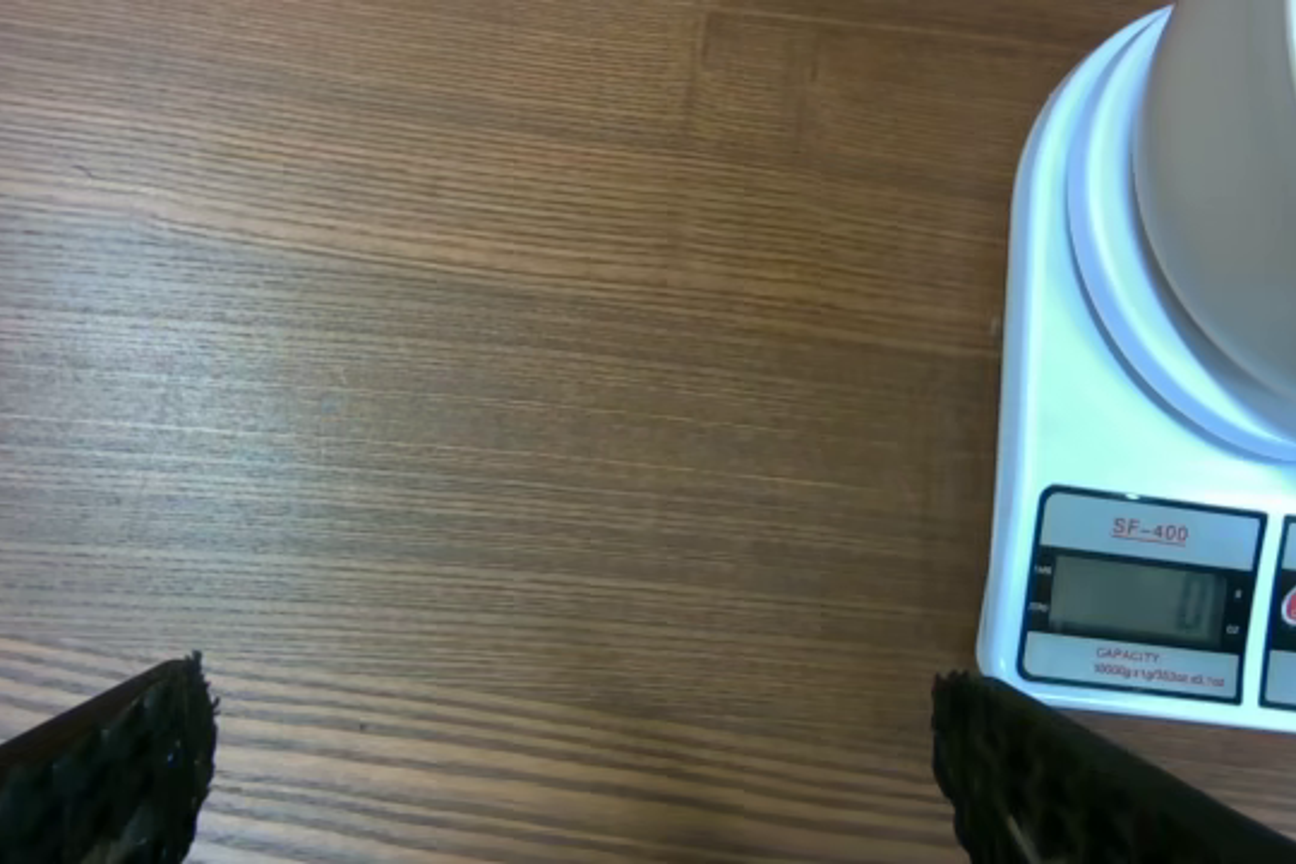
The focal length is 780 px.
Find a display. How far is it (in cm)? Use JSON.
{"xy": [1126, 601], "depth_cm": 21.7}
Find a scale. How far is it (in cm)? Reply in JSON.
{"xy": [1174, 584], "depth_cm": 21.7}
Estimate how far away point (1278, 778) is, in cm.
23.2
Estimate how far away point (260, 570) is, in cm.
21.9
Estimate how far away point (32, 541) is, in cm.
21.5
